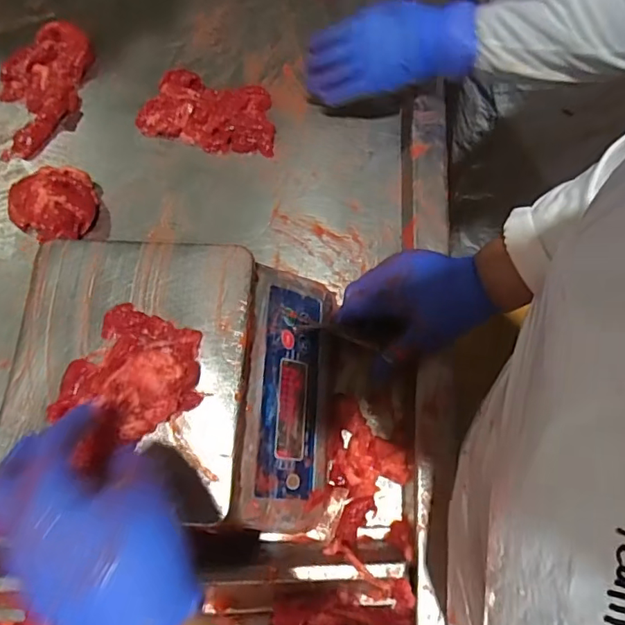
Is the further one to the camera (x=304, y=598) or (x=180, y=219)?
(x=180, y=219)

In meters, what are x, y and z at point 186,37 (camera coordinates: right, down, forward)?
(-0.167, -0.363, 0.682)

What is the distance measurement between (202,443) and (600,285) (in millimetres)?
283

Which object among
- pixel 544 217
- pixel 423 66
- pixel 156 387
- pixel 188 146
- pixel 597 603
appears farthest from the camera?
pixel 188 146

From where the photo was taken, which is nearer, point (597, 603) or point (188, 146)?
point (597, 603)

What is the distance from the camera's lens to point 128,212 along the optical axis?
0.597m

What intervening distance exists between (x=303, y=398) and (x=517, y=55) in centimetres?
37.9

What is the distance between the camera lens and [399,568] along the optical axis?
1.387 feet

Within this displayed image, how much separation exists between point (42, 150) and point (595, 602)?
69.4cm

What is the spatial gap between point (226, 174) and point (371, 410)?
0.320m

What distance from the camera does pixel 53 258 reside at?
17.38 inches

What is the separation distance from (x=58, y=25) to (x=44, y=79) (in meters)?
0.081

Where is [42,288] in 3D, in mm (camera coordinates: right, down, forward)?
(-229, -20, 431)

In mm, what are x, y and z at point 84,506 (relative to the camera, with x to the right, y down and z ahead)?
(-118, 100, 262)

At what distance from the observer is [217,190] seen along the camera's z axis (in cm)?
60.4

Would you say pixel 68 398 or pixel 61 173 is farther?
pixel 61 173

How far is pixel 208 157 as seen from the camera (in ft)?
2.026

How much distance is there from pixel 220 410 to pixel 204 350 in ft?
0.164

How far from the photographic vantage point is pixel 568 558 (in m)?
0.198

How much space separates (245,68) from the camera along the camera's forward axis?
2.167ft

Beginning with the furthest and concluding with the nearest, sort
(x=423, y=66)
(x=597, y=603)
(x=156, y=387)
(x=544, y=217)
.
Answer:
1. (x=423, y=66)
2. (x=544, y=217)
3. (x=156, y=387)
4. (x=597, y=603)

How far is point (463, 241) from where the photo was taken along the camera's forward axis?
3.344 ft

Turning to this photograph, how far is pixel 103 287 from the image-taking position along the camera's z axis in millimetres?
431
